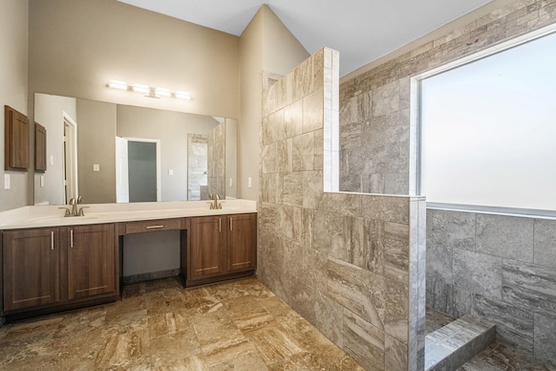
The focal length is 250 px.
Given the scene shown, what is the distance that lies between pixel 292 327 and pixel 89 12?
12.8ft

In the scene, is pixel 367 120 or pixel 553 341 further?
pixel 367 120

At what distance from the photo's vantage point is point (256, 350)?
184cm

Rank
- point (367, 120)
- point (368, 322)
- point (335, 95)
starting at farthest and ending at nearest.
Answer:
1. point (367, 120)
2. point (335, 95)
3. point (368, 322)

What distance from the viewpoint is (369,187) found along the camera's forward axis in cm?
332

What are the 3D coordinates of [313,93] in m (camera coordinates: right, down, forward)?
(0.31, -0.80, 2.13)

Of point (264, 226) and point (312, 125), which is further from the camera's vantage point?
point (264, 226)

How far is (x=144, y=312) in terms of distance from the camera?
7.62 ft

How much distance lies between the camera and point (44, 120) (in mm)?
2507

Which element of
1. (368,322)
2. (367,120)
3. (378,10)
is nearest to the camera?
(368,322)

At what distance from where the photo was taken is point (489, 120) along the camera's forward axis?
240 centimetres

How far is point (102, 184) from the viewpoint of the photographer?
2.77 m

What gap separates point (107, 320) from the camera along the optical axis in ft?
7.11

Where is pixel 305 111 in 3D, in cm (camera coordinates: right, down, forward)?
(25, -68, 225)

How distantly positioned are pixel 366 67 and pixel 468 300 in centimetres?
290

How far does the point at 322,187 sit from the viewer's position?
2060 mm

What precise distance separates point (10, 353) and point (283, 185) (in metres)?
2.48

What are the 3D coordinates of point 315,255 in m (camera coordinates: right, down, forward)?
(0.33, 0.61, 2.16)

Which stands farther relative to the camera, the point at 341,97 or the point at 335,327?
the point at 341,97

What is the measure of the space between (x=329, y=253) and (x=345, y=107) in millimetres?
2481

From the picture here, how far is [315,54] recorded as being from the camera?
209cm

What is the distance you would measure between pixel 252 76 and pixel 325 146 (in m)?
1.73

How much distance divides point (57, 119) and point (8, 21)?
0.89 meters
